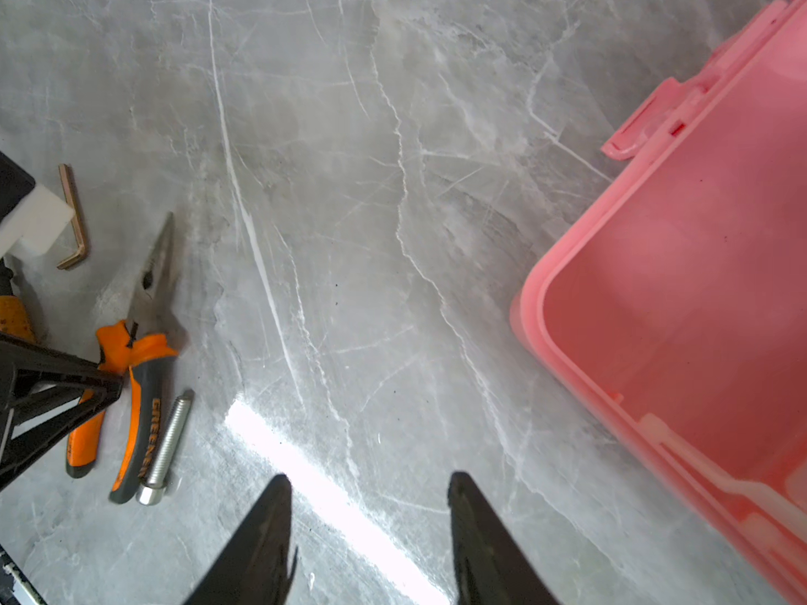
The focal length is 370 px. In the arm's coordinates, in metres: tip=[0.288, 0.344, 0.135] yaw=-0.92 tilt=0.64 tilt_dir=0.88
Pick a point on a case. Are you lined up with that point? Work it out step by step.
Case: pixel (726, 277)
Where the gripper would land if lowered vertically: (398, 412)
Offset right in the image ≈ 0.171 m
Offset up in the image ≈ 0.067 m
Image right, in the arm's axes = (cos(yaw), sin(yaw)) = (cos(-0.92), sin(-0.92)) = (0.606, -0.796)
Image up, in the arm's axes = (-sin(yaw), cos(yaw)) = (0.796, 0.606)
Move = offset right × image right + offset up × image up = 0.171 × (0.606, -0.796) + 0.067 × (0.796, 0.606) = (0.157, -0.096) m
Goal = tip + move = (0.288, 0.344) + (0.157, -0.096) = (0.445, 0.248) m
Length of the move = √(0.157² + (-0.096)²) = 0.184 m
Lined up (within 0.02 m)? 0.184 ≥ 0.02, so no
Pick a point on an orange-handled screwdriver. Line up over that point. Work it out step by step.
Orange-handled screwdriver: pixel (5, 311)
Where the gripper would land if lowered vertically: (398, 412)
Offset right in the image ≈ -0.257 m
Offset up in the image ≈ 0.059 m
Image right, in the arm's axes = (cos(yaw), sin(yaw)) = (cos(-0.92), sin(-0.92)) = (0.606, -0.796)
Image up, in the arm's axes = (-sin(yaw), cos(yaw)) = (0.796, 0.606)
Move = offset right × image right + offset up × image up = -0.257 × (0.606, -0.796) + 0.059 × (0.796, 0.606) = (-0.109, 0.240) m
Goal = tip + move = (0.288, 0.344) + (-0.109, 0.240) = (0.179, 0.584) m
Length of the move = √((-0.109)² + 0.240²) = 0.264 m
Lined up before moving (within 0.02 m)? 0.264 ≥ 0.02, so no
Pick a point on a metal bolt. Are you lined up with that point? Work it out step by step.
Metal bolt: pixel (167, 444)
Where the gripper would land if lowered vertically: (398, 412)
Offset right in the image ≈ -0.145 m
Offset up in the image ≈ -0.020 m
Image right, in the arm's axes = (cos(yaw), sin(yaw)) = (cos(-0.92), sin(-0.92)) = (0.606, -0.796)
Image up, in the arm's axes = (-sin(yaw), cos(yaw)) = (0.796, 0.606)
Move = offset right × image right + offset up × image up = -0.145 × (0.606, -0.796) + (-0.020) × (0.796, 0.606) = (-0.104, 0.103) m
Goal = tip + move = (0.288, 0.344) + (-0.104, 0.103) = (0.184, 0.447) m
Length of the move = √((-0.104)² + 0.103²) = 0.146 m
Lined up (within 0.02 m)? 0.146 ≥ 0.02, so no
